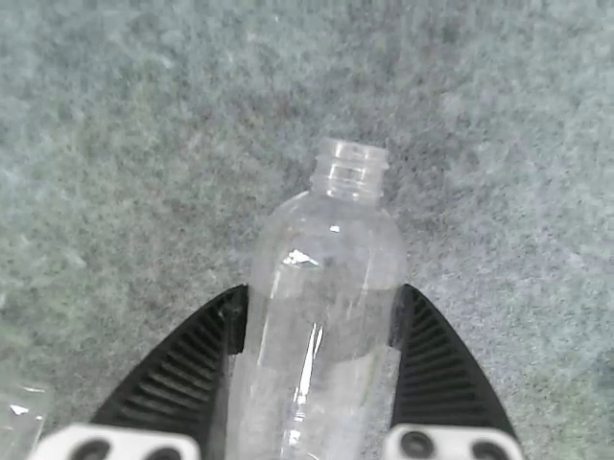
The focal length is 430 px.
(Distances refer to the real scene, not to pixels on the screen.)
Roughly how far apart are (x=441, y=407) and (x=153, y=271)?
99mm

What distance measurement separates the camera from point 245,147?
14.0cm

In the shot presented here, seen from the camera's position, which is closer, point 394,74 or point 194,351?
point 194,351

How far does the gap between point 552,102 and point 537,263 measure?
0.060 meters

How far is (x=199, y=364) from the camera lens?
0.323 feet

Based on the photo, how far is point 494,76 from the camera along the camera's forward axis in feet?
0.491

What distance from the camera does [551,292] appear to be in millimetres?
175

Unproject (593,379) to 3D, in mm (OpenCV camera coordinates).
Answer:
(127, 67, 191)

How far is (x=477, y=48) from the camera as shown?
146 millimetres

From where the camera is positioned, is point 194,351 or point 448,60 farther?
point 448,60

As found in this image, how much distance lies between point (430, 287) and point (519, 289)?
3.8 cm

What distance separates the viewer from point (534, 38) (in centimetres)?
14.9

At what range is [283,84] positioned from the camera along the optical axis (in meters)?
0.138

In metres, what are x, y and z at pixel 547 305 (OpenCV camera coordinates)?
(0.098, 0.031, 0.176)

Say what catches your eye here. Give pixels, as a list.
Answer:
- clear open-necked bottle (328, 260)

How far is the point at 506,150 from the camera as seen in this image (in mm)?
157

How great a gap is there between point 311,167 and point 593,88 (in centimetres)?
10.7
